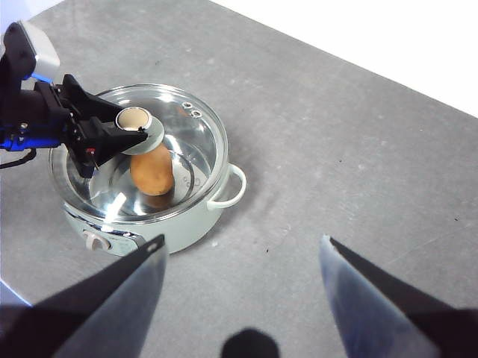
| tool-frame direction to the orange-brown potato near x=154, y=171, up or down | Down. |
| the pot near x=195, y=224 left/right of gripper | Left. |
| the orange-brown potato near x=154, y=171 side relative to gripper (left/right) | Left. |
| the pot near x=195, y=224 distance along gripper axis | 29.7 centimetres. |
